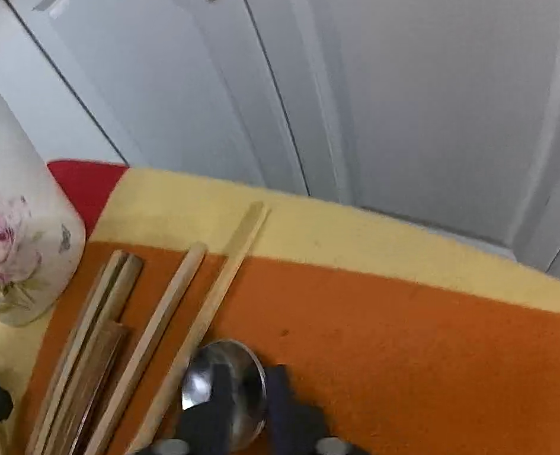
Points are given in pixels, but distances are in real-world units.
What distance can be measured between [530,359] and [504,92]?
1.114 ft

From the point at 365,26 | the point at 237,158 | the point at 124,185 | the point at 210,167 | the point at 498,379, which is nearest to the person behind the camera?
the point at 498,379

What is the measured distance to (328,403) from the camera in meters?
0.116

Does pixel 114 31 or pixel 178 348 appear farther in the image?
pixel 114 31

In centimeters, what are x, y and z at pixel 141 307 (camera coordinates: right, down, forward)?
(-6.5, 3.7, 16.1)

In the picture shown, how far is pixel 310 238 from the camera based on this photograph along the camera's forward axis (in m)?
0.161

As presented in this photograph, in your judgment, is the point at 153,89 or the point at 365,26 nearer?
the point at 365,26

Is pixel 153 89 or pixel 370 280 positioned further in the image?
pixel 153 89

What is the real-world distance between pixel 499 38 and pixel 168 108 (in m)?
0.521

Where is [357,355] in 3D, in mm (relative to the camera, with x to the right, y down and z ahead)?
(29, 45, 124)

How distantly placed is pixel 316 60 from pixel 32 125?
0.540 meters

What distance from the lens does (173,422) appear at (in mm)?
121

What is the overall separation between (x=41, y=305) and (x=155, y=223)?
3.29 inches

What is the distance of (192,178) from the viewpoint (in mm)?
208

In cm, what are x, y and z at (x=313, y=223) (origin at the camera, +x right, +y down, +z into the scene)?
(1.5, -0.2, 16.5)

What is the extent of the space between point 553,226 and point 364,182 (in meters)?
0.308

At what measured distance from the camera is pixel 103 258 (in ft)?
0.618

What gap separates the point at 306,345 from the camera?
13.1 centimetres

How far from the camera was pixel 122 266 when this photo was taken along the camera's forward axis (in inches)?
6.93

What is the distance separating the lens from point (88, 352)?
0.144m

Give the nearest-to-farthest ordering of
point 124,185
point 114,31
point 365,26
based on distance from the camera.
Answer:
point 124,185 → point 365,26 → point 114,31

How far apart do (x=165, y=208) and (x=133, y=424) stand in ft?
0.385

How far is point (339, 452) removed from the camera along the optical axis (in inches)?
2.80
